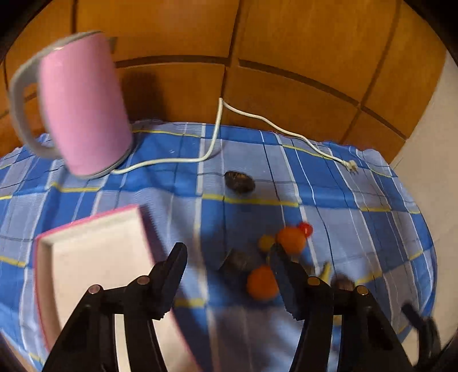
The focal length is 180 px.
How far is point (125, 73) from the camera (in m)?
0.264
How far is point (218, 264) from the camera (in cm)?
20.4
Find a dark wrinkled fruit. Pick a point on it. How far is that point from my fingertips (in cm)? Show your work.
Where the fingertips would meet: at (227, 245), depth ≈ 13.1 cm
Dark wrinkled fruit: at (239, 182), depth ≈ 25.9 cm
Ahead = object depth − fingertip depth = 25.9 − 13.1 = 12.8 cm
Right of the fingertips ≈ 1.7 cm
Down from the fingertips ≈ -6.0 cm
Distance = √(ahead² + right² + down²) = √(12.8² + 1.7² + (-6.0)²) = 14.2 cm
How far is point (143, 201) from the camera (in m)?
0.226
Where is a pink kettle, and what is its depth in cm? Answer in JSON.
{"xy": [89, 132], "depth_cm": 18.5}
